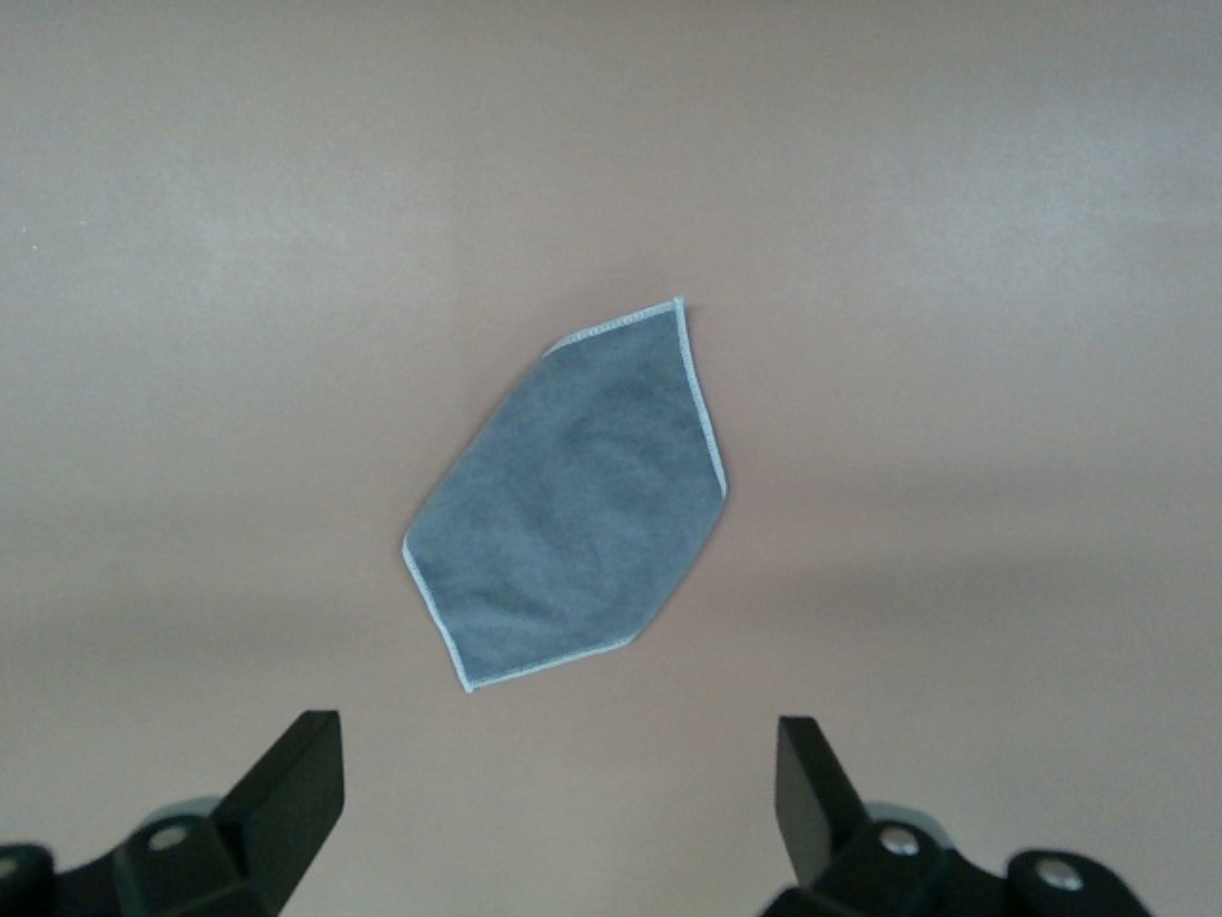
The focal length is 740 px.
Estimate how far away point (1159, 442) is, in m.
0.540
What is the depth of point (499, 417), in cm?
53.2
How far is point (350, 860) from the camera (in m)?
0.594
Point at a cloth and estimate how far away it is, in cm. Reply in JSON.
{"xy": [579, 507], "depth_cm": 54.5}
